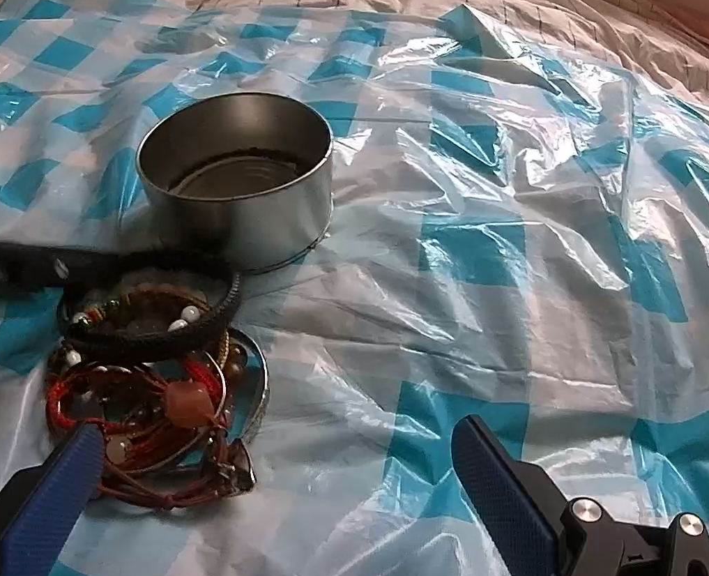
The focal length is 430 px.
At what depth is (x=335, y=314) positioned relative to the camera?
187 millimetres

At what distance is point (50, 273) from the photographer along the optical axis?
142 mm

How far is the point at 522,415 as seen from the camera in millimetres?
160

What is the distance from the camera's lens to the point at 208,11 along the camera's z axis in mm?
494

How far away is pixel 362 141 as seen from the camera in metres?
0.28

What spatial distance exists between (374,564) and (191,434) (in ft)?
0.25

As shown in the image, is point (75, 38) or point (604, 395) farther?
point (75, 38)

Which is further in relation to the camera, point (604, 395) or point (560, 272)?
point (560, 272)

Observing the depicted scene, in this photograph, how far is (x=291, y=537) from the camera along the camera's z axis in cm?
11.8

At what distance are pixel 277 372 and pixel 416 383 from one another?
0.185ft

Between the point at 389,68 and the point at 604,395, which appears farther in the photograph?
the point at 389,68

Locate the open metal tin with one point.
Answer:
(238, 193)

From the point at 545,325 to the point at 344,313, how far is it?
93 millimetres

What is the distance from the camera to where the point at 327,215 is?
0.723 feet

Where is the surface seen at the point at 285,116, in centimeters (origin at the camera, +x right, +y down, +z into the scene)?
(-3.6, -9.8, 22.9)

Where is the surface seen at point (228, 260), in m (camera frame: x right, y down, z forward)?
(-0.059, -0.013, 0.196)

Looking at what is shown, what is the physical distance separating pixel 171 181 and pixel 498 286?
179 mm

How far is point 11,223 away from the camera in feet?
0.69
